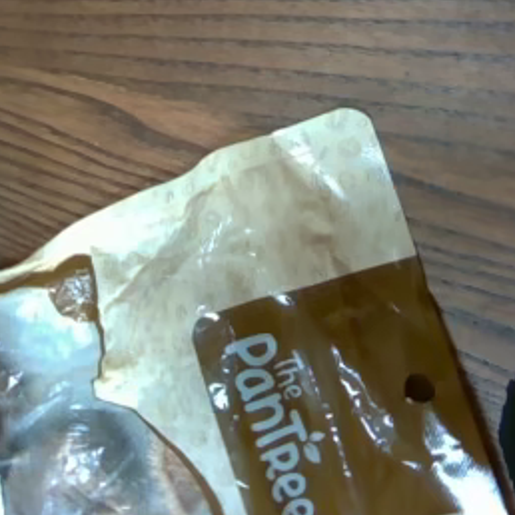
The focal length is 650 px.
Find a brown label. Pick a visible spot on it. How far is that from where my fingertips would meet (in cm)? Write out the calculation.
Where the fingertips would meet: at (194, 401), depth ≈ 9.5 cm
Brown label: at (342, 406), depth ≈ 17.9 cm
Forward = object depth − fingertip depth = 17.9 − 9.5 = 8.4 cm
Right of the fingertips ≈ 4.1 cm
Down from the fingertips ≈ 3.3 cm
Total distance = √(forward² + right² + down²) = √(8.4² + 4.1² + 3.3²) = 9.9 cm
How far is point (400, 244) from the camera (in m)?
0.174
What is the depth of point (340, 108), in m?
0.177
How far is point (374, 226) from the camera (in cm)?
17.6
